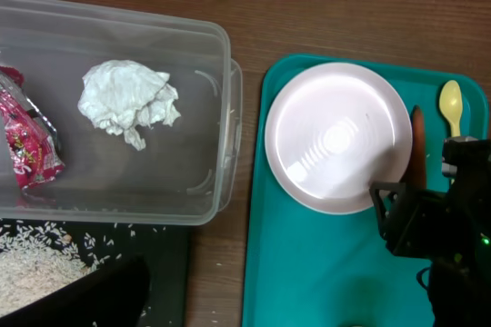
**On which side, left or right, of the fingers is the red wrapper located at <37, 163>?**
Left

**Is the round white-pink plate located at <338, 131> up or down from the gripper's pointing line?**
Down

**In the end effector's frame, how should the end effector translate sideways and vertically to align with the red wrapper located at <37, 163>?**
26.2 cm to the left / 6.2 cm down

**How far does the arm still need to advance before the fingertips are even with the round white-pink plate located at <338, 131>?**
29.1 cm

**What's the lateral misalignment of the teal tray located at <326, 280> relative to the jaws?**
4.9 cm to the right

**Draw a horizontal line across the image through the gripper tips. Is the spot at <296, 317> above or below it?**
Below

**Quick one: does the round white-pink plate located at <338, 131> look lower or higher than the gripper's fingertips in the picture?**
Higher

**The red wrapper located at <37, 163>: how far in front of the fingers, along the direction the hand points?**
20.2 cm

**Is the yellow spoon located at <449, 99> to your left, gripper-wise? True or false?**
False

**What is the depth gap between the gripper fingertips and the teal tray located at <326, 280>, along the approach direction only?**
20.8 cm

